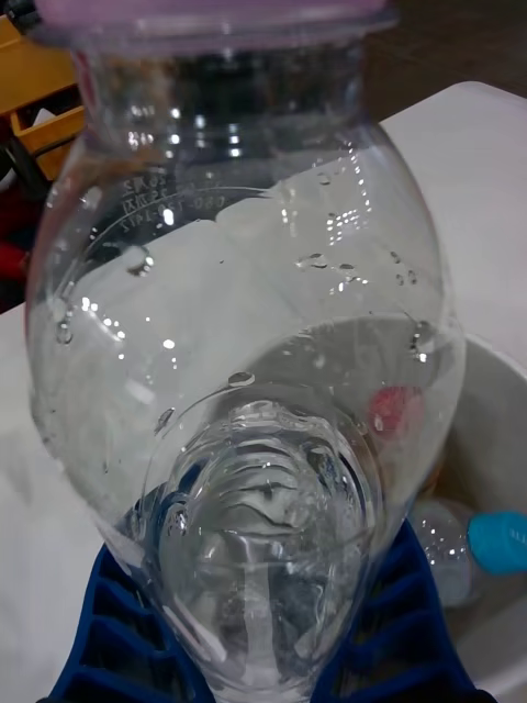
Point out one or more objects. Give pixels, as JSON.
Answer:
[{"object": "pink cap", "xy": [210, 21]}, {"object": "light blue cap", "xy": [501, 539]}]

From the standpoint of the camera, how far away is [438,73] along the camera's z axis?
2199mm

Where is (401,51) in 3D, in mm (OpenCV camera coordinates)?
(812, -1735, 2432)

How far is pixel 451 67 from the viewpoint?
2223 mm

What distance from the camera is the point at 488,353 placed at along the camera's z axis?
0.903ft

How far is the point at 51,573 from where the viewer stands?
1.503ft

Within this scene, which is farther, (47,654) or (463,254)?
(463,254)

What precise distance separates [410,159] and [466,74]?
76.23 inches

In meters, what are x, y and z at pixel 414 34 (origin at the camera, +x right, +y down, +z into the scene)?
(0.933, -1.923, 2.557)

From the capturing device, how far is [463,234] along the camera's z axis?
0.617m

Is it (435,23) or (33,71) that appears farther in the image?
(435,23)

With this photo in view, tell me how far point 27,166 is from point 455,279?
932 millimetres

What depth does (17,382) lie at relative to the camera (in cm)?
62.9

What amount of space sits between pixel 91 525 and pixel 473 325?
1.665 feet

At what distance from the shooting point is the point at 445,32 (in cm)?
251.0

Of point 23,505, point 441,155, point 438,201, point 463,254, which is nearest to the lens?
point 23,505

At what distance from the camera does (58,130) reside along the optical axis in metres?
0.939

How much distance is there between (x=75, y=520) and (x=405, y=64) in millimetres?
2731
